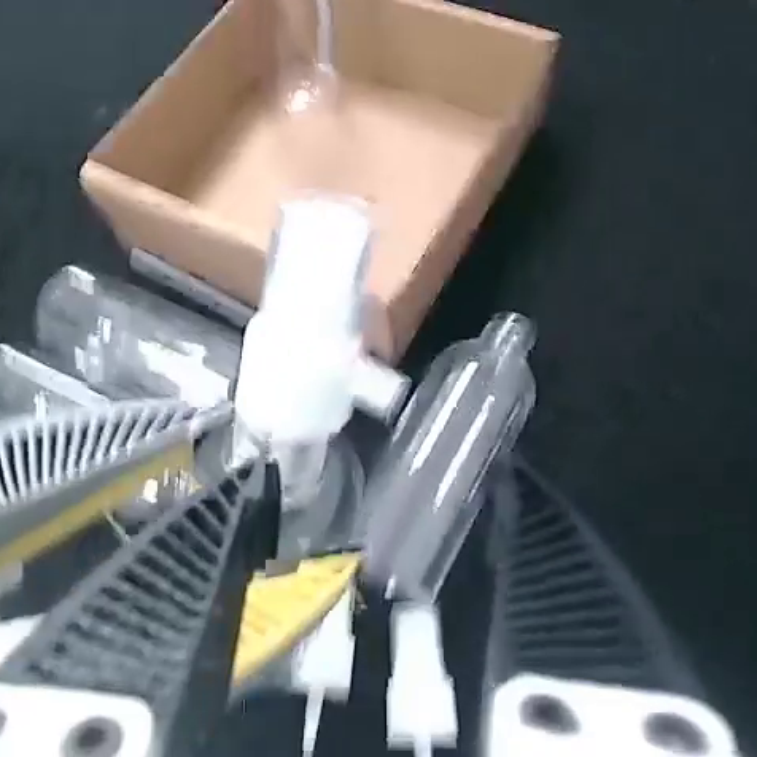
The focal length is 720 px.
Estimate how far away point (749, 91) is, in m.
0.32
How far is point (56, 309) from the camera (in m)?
0.29
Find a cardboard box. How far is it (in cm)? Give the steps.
Pixel: (442, 94)
Edges: (174, 62), (485, 207)
Apparent size = √((485 - 174)² + (207 - 62)²) = 343 px
Physical size ≈ 14.7 cm
Depth = focal length · physical size / apparent size = 720 · 14.7 / 343 = 30.9 cm
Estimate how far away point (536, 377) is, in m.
0.28
